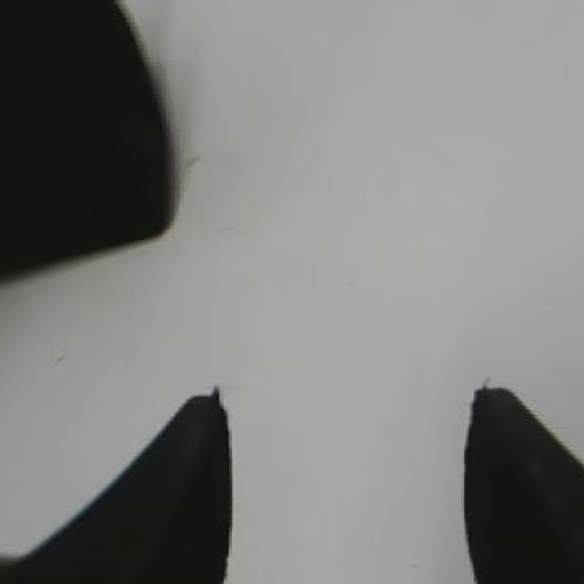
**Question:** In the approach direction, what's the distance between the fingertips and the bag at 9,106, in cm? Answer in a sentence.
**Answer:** Depth-wise, along the approach, the bag at 9,106 lies in front of the fingers by 28.3cm.

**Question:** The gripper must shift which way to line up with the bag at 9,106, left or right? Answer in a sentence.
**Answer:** To center on the bag at 9,106, the arm must translate left.

